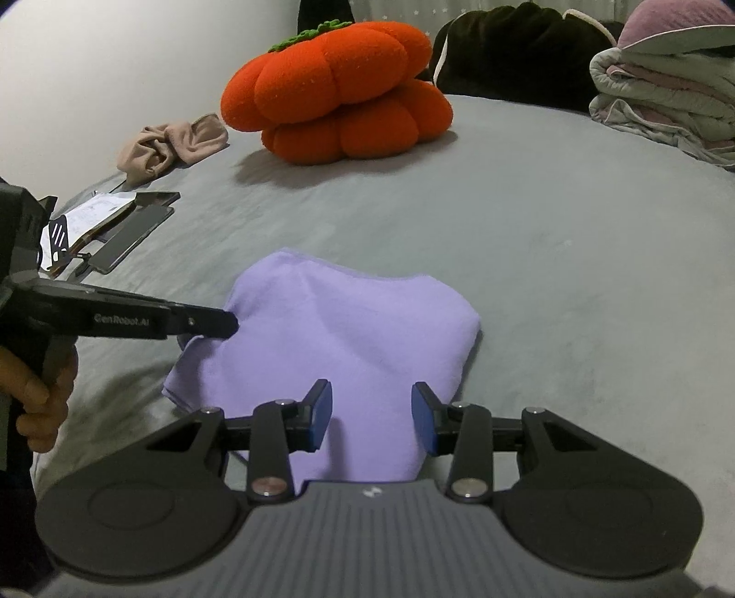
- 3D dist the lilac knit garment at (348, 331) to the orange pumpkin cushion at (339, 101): 40.8 cm.
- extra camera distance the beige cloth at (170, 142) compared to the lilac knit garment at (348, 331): 53.2 cm.
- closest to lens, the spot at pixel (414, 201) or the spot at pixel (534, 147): The spot at pixel (414, 201).
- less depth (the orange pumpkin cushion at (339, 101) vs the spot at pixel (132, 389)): The spot at pixel (132, 389).
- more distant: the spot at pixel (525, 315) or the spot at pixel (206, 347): The spot at pixel (525, 315).
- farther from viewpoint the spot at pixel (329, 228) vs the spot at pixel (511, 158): The spot at pixel (511, 158).
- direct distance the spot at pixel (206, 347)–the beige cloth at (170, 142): 82.5 cm.
